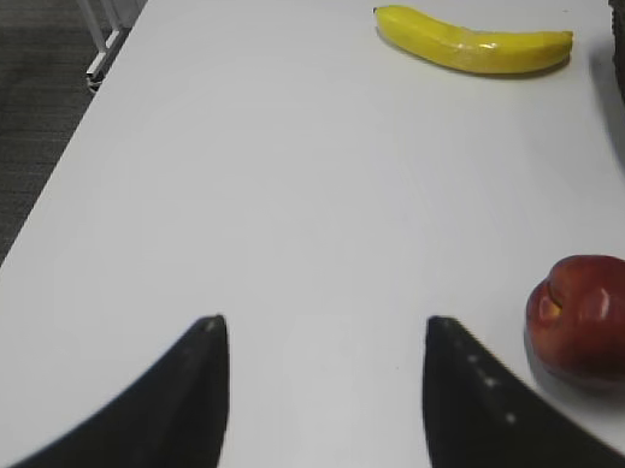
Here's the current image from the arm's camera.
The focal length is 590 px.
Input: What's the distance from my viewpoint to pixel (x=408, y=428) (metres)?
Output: 0.336 metres.
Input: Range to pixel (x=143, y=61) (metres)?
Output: 0.574 metres.
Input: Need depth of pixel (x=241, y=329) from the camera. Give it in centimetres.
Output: 38.1 centimetres.
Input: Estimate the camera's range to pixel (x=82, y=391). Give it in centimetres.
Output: 36.3 centimetres.
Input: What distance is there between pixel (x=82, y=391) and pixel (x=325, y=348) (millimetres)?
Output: 148 millimetres.
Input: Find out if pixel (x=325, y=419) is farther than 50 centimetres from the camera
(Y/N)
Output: N.
